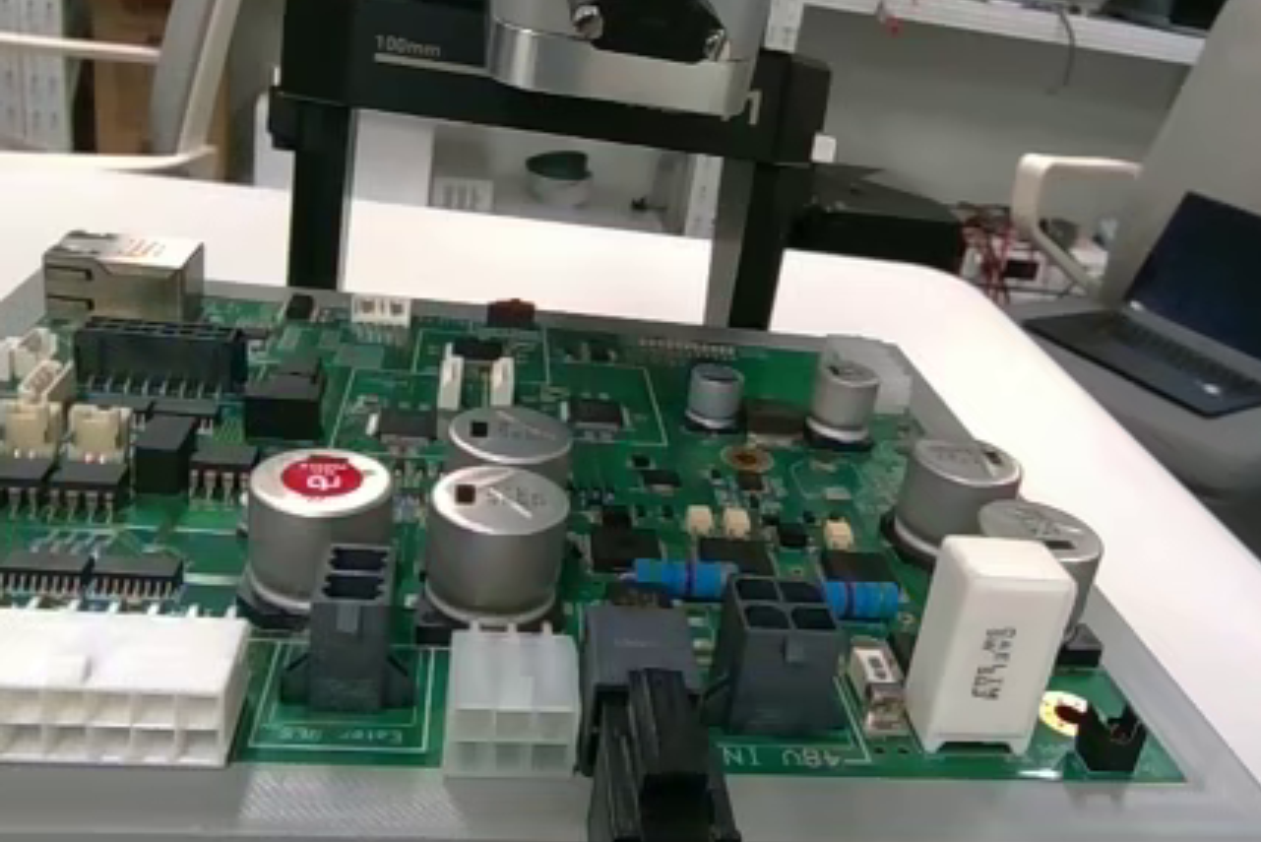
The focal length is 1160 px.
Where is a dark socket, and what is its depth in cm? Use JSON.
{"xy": [630, 648], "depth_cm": 13.4}
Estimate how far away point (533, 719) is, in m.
0.127
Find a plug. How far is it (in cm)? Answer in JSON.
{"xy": [654, 790], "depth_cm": 11.4}
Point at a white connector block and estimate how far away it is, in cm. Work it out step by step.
Location: (104, 683)
Endpoints: (124, 613), (124, 763)
Size in the image = 763 - 613 = 150 px
True size: about 1.6 cm
Distance = focal length * true size / size in the image = 1160 * 1.6 / 150 = 12.4 cm
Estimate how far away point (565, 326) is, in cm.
26.5
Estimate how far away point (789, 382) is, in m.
0.252
